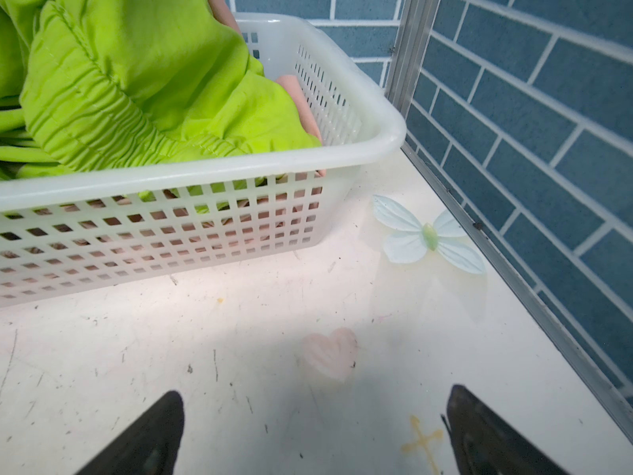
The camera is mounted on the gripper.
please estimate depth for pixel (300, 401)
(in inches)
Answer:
6.1 inches.
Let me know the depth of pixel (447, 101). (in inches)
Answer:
14.5 inches.
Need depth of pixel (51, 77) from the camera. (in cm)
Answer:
12.7 centimeters.
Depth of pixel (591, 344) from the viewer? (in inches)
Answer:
9.1 inches.
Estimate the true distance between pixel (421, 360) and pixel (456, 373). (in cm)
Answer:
2.3 centimeters.
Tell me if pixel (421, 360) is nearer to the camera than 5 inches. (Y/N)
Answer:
N.
